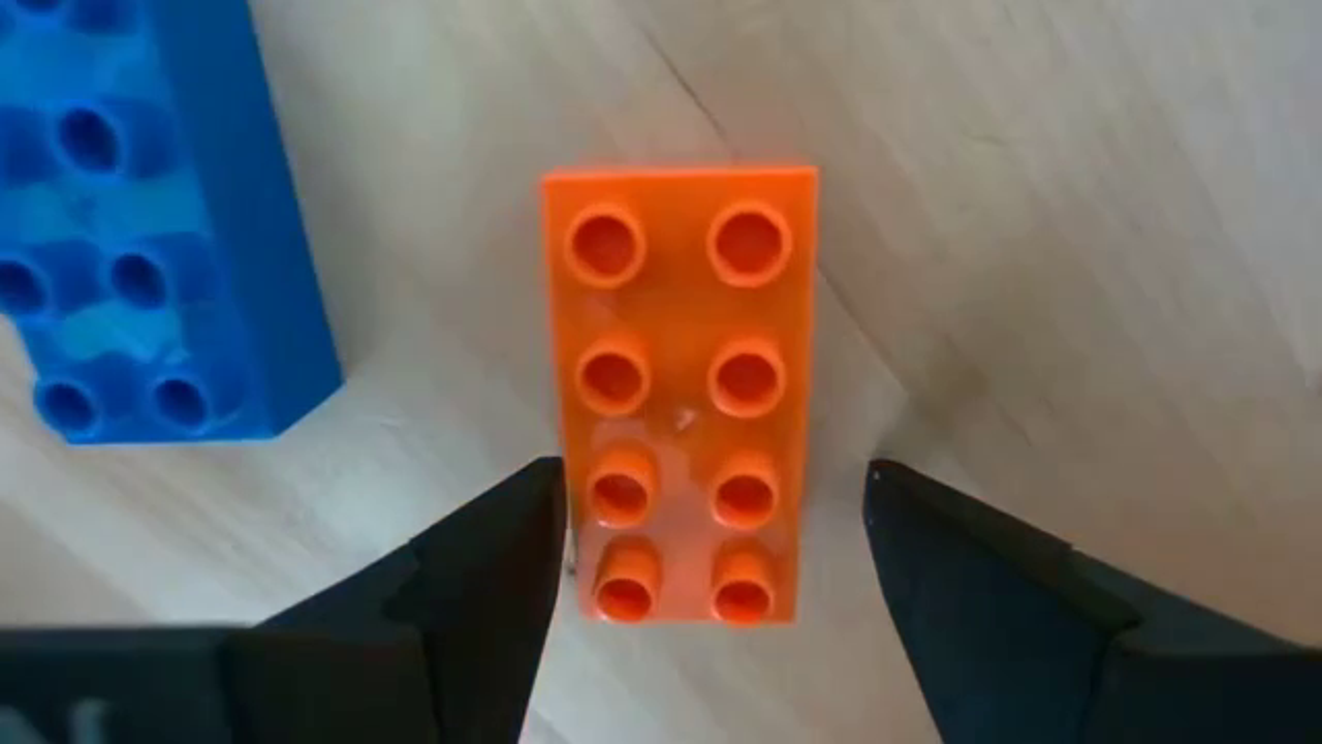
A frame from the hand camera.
Quick check: the orange studded brick seen at (676, 393) wider than 20 millimeters? Answer yes or no. Yes.
How far into the scene is the orange studded brick seen at (676, 393), counting from the camera? 88 millimeters.
